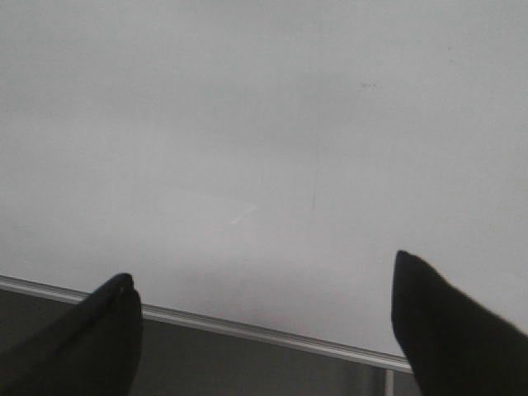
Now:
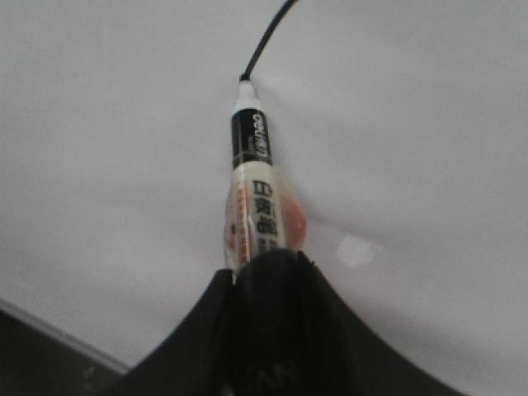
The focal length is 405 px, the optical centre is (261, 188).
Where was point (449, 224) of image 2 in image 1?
[208, 60]
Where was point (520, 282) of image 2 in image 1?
[254, 91]
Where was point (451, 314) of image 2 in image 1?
[227, 128]
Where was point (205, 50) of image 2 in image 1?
out of view
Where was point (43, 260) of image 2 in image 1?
out of view
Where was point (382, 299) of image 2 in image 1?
[186, 130]
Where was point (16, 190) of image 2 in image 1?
out of view
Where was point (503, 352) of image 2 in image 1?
[260, 147]
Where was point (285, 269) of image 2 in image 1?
on the gripper
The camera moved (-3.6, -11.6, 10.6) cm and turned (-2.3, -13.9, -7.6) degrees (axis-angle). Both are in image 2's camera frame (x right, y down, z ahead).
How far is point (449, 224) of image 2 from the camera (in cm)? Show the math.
Same point in image 1: (208, 60)
Lens distortion: small
Corrected for the turn = (208, 60) rotated by (2.3, 13.9, 7.6) degrees = (325, 42)
Parallax in y = 42 - 224 = -182 px
Pixels from centre = 42 - 188 = -146 px
Depth = (focal length * move down - pixels from centre * move ahead) / parallax = (405 * (-11.6) - (-146) * 10.6) / (-182) = (-4698 - (-1547.6)) / (-182) = -3150.4 / (-182) = 17.3 cm
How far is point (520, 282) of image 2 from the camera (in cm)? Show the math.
Same point in image 1: (254, 91)
Lens distortion: small
Corrected for the turn = (254, 91) rotated by (2.3, 13.9, 7.6) degrees = (369, 77)
Parallax in y = 77 - 282 = -205 px
Pixels from centre = 77 - 188 = -111 px
Depth = (focal length * move down - pixels from centre * move ahead) / parallax = (405 * (-11.6) - (-111) * 10.6) / (-205) = (-4698 - (-1176.6)) / (-205) = -3521.4 / (-205) = 17.2 cm
